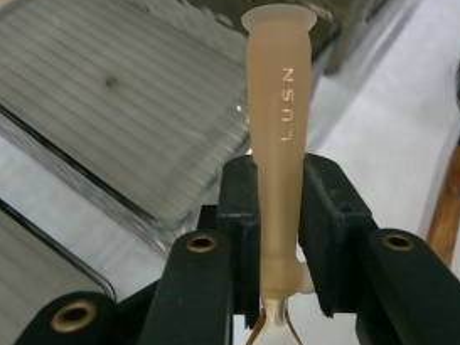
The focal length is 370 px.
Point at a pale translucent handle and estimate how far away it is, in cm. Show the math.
Position in the image: (278, 24)
Opposite edges: (279, 5), (279, 298)
Size in pixels = 298 - 5 = 293 px
Actual size: about 7.1 cm
Depth = focal length * actual size / size in pixels = 370 * 7.1 / 293 = 9.0 cm
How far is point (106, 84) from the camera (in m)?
0.269
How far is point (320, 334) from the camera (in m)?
0.199
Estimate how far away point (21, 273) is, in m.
0.200
